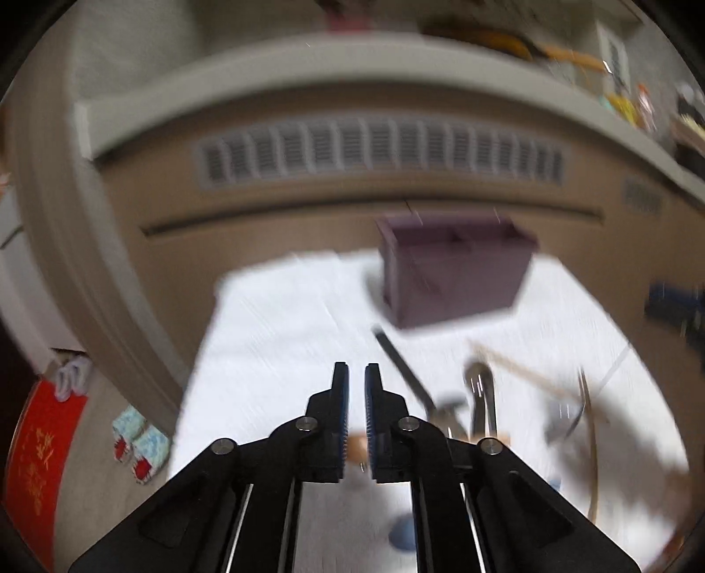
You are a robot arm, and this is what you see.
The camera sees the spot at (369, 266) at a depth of 40.2 cm.
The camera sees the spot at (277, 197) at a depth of 34.7 cm.
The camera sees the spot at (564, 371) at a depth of 23.7 cm.
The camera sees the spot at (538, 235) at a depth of 39.6 cm.
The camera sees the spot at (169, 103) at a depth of 21.9 cm.
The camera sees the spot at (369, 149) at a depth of 31.3 cm.
